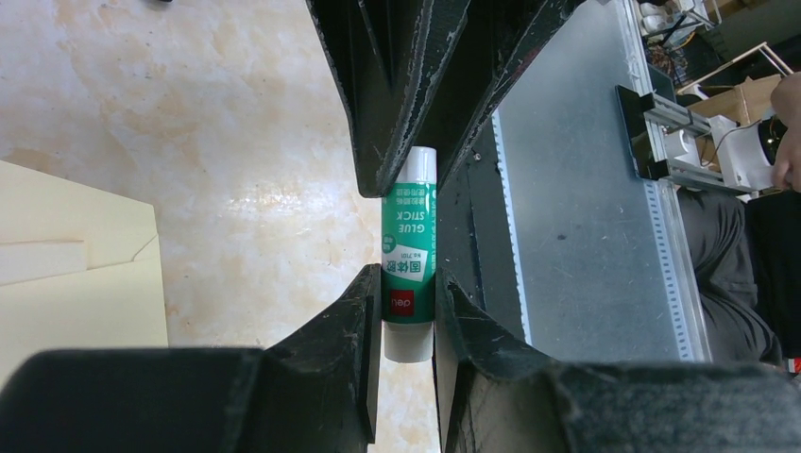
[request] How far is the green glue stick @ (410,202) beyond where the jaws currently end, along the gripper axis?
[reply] Something like 0.012m.
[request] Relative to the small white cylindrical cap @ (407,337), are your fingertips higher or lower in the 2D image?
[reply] In the 2D image, the fingertips appear higher than the small white cylindrical cap @ (407,337).
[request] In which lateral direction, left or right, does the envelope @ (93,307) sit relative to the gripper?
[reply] Looks like left.
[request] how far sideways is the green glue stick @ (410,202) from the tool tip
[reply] Best guess: 0.001m to the right.
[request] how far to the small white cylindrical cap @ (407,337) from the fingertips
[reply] approx 0.022m
